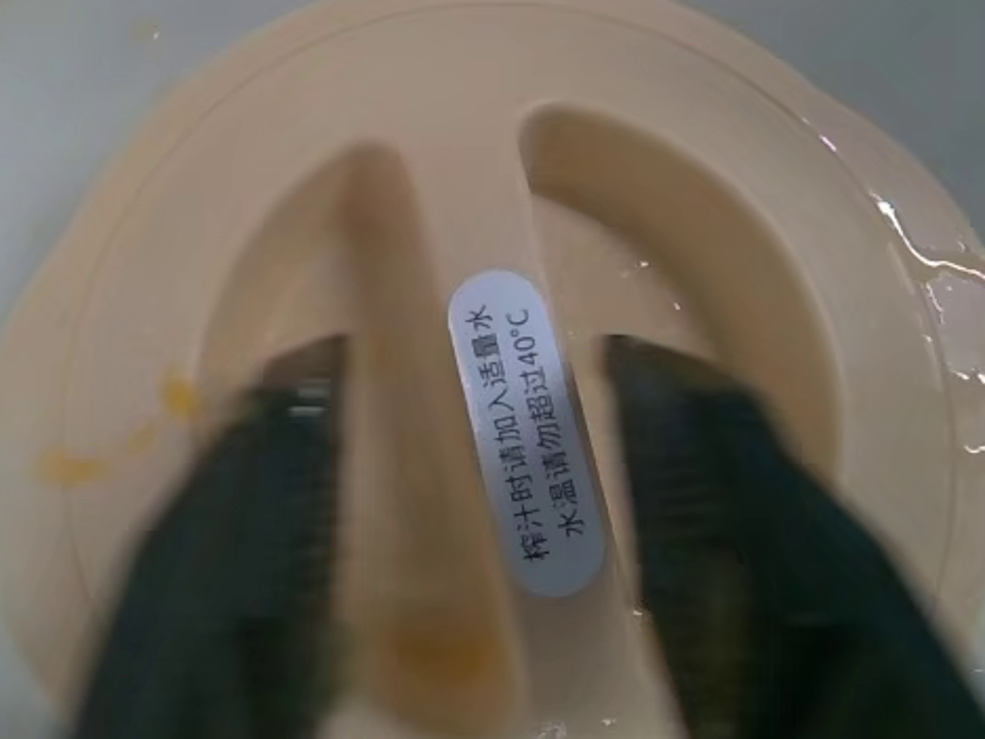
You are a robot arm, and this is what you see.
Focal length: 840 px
The small white printed label — how wide is it in reality? Roughly 12 mm
Longest side of the small white printed label — how long? Roughly 39 mm
how far apart the raised handle ridge and the small white printed label Roughly 30 mm
Could you estimate how far the small white printed label is from the camera? Roughly 96 mm
